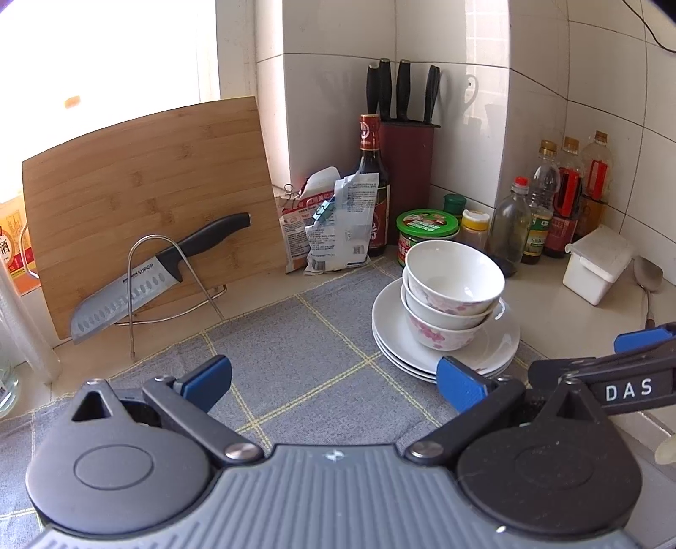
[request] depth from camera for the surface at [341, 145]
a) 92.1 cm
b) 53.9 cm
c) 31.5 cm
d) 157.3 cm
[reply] b)
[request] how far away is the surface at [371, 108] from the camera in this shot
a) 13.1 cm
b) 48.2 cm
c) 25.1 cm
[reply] b)
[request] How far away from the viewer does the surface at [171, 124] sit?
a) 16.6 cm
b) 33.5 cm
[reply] b)
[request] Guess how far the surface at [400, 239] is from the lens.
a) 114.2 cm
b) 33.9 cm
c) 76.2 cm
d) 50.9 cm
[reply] d)
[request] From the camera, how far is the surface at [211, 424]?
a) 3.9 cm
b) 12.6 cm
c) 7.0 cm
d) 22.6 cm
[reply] c)
